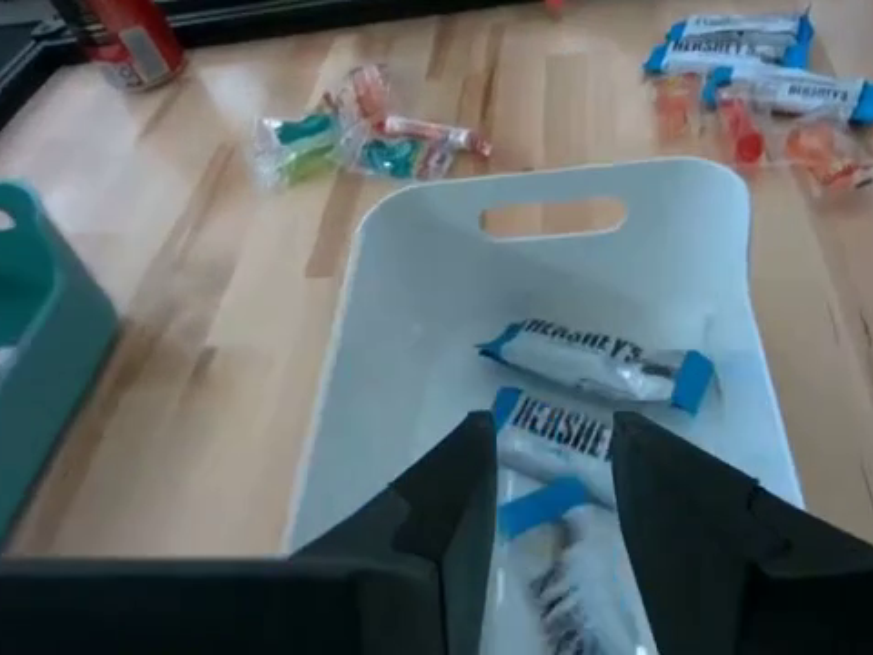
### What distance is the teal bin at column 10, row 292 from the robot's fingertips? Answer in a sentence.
The gap is 14.4 inches.

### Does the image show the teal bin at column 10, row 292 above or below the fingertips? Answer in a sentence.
The teal bin at column 10, row 292 appears above the fingertips in the image.

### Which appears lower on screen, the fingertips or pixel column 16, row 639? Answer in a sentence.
In the camera image, pixel column 16, row 639 appears lower than the fingertips.

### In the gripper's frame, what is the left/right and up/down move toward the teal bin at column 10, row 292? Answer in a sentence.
Move 11.4 inches left and 1.4 inches down.

